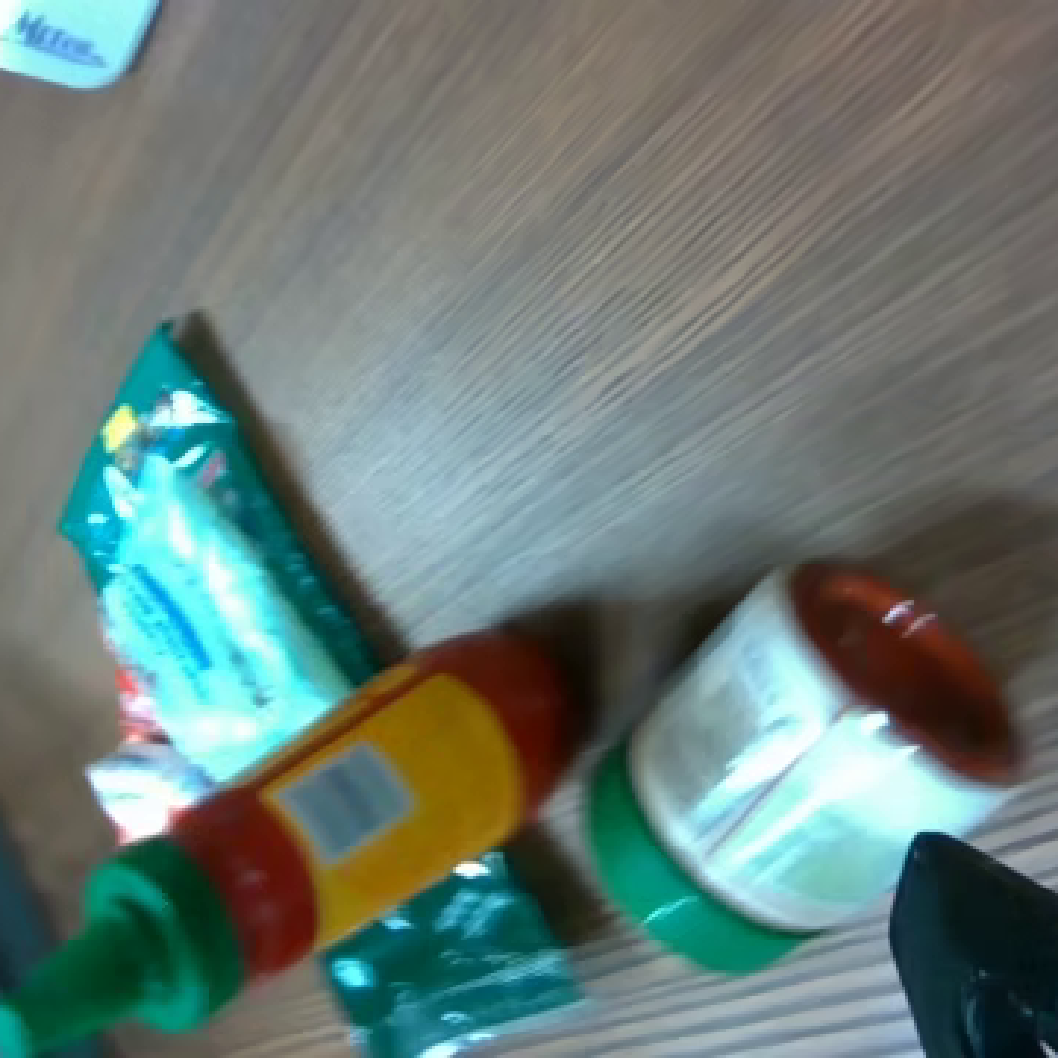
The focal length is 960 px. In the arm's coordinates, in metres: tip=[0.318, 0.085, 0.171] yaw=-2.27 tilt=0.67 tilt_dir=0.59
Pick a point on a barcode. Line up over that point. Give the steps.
Barcode: at (348, 797)
Where the gripper would land: (886, 520)
Gap right in the picture ~ -0.091 m
Gap up in the picture ~ -0.064 m
Picture right, in the arm's axes = (cos(yaw), sin(yaw)) = (cos(-2.27), sin(-2.27)) = (-0.644, -0.765)
Picture up, in the arm's axes = (-sin(yaw), cos(yaw)) = (0.765, -0.644)
Move = gap right * picture right + gap up * picture up = -0.091 * (-0.644, -0.765) + (-0.064) * (0.765, -0.644) = (0.010, 0.111) m
New position = tip + move = (0.318, 0.085) + (0.010, 0.111) = (0.328, 0.196) m
Length of the move = sqrt(0.010**2 + 0.111**2) = 0.111 m
Lined up to begin with (within 0.02 m)? 0.111 >= 0.02, so no
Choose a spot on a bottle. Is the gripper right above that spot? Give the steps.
Bottle: at (421, 774)
Where the gripper would land: (886, 520)
Gap right in the picture ~ -0.086 m
Gap up in the picture ~ -0.064 m
Picture right, in the arm's axes = (cos(yaw), sin(yaw)) = (cos(-2.27), sin(-2.27)) = (-0.644, -0.765)
Picture up, in the arm's axes = (-sin(yaw), cos(yaw)) = (0.765, -0.644)
Move = gap right * picture right + gap up * picture up = -0.086 * (-0.644, -0.765) + (-0.064) * (0.765, -0.644) = (0.006, 0.107) m
New position = tip + move = (0.318, 0.085) + (0.006, 0.107) = (0.324, 0.192) m
Length of the move = sqrt(0.006**2 + 0.107**2) = 0.107 m
Lined up (within 0.02 m)? 0.107 >= 0.02, so no
